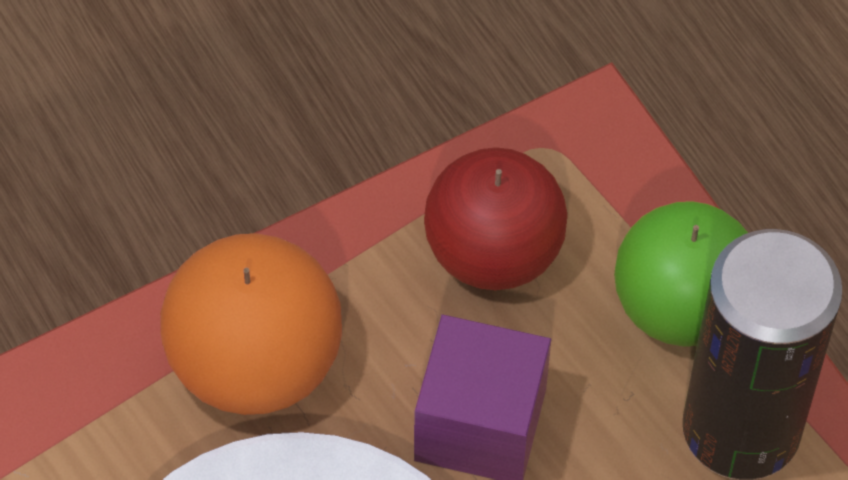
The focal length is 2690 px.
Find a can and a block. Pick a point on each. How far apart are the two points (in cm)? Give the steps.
Can: pixel (760, 352), depth ~ 108.4 cm
Block: pixel (481, 399), depth ~ 115.2 cm
Offset across the image ~ 11.3 cm
Depth offset = 115.2 - 108.4 = 6.8 cm
Straight-line distance = sqrt(offset across the image**2 + depth offset**2) = sqrt(11.3**2 + 6.8**2) = 13.2 cm
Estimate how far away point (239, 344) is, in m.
1.145
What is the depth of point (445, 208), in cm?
119.9
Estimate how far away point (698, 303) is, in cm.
117.7
